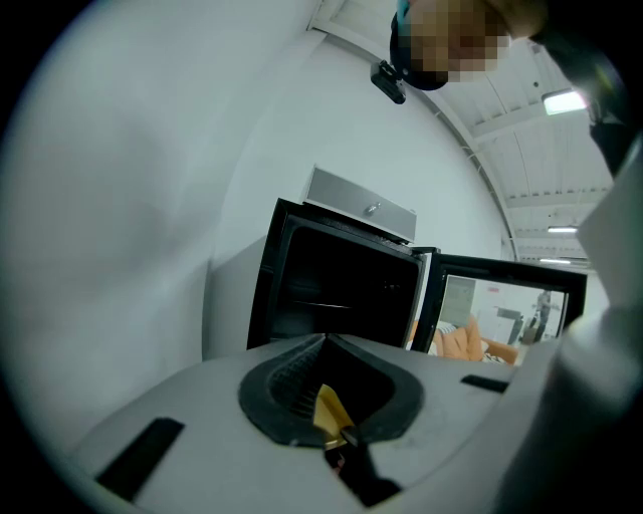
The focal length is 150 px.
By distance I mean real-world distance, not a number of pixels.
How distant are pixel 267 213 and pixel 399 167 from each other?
787mm

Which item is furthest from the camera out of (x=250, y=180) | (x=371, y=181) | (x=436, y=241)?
(x=436, y=241)

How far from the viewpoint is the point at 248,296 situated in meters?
0.520

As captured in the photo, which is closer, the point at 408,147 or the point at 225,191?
the point at 225,191

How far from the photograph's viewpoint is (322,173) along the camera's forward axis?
0.225 meters

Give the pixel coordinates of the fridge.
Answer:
(342, 292)

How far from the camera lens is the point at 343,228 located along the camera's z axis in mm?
250

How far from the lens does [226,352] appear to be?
49.0cm

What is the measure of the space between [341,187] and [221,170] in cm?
45.4

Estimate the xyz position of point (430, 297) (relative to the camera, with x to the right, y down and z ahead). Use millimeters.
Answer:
(240, 91, 287)

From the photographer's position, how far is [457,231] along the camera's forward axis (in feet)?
3.378

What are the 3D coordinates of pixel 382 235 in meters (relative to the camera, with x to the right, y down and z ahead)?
(0.118, -0.041, 0.281)

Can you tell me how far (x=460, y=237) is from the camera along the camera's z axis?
1.054m

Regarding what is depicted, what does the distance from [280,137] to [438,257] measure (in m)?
0.695

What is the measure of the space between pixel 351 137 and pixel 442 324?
0.853 m

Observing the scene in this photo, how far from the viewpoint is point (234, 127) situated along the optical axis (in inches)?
16.47

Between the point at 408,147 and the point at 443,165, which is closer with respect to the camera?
the point at 408,147

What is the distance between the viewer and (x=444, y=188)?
949mm
